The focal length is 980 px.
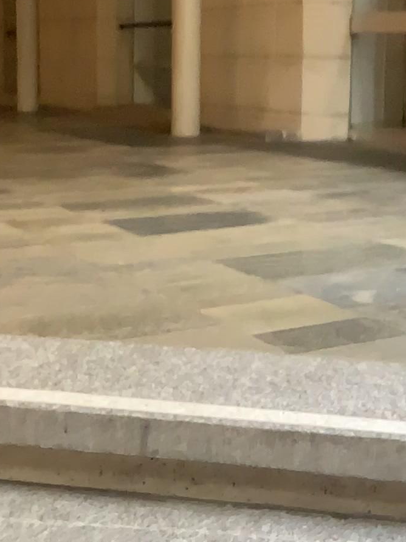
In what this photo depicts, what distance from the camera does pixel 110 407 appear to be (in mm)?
1602

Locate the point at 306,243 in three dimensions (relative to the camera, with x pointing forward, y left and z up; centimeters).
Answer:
(292, -31, 8)

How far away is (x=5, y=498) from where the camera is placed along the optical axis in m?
1.60

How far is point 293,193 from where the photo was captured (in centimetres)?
389

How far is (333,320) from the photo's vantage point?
210 cm

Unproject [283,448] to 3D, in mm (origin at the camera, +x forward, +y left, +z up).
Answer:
(1541, -124, -268)

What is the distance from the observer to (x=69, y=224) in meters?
3.17

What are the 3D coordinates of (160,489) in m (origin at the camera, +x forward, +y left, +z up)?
(1.62, 0.07, -0.35)

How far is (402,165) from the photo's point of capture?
478 cm

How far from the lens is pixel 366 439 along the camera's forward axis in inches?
59.3

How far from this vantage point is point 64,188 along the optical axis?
13.0ft

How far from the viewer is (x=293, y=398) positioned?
1.64 metres
